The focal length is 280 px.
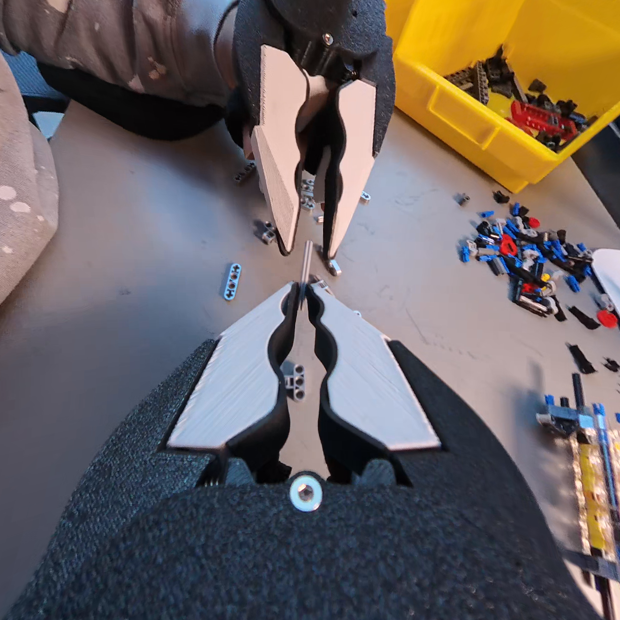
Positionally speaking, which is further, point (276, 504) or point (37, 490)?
point (37, 490)

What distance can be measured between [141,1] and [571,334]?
427mm

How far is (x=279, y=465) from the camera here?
0.524 ft

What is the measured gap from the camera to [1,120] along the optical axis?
16.9cm

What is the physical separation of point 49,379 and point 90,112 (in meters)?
0.257

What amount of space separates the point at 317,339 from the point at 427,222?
0.222 meters

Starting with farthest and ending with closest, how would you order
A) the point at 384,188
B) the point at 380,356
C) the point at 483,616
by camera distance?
1. the point at 384,188
2. the point at 380,356
3. the point at 483,616

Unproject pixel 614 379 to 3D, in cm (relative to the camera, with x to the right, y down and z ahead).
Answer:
(24.4, 5.6, 22.6)

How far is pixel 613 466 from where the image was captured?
156 millimetres

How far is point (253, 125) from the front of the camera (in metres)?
0.145

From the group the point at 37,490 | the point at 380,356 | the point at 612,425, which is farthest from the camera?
the point at 612,425

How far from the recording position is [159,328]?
7.26 inches

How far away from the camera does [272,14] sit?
0.477 feet

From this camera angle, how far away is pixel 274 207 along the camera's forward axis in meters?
0.153

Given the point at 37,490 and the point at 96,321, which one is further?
the point at 96,321

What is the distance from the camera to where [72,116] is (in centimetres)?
25.7

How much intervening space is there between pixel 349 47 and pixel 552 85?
0.478 meters

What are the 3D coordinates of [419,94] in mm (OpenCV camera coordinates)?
(120, -239, 316)

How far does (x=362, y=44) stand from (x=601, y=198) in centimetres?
36.6

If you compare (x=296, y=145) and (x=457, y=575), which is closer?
(x=457, y=575)

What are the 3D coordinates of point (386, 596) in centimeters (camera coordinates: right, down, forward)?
(1.1, 4.2, 4.0)

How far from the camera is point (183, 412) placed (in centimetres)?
7.0

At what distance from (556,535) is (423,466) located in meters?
0.194
